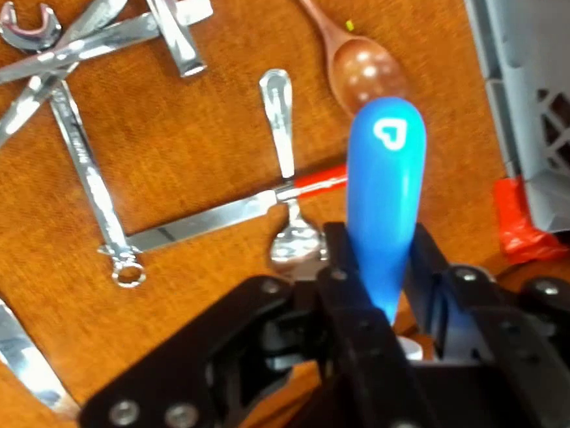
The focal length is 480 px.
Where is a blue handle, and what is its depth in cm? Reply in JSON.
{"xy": [387, 136], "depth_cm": 13.8}
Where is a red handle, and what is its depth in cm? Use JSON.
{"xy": [327, 180], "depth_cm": 32.5}
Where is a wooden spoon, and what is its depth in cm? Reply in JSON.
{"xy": [367, 77], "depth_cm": 30.4}
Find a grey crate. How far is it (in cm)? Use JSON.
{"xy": [547, 17], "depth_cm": 27.4}
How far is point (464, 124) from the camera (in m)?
0.349
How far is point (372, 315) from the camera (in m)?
0.102
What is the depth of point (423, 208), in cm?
36.6
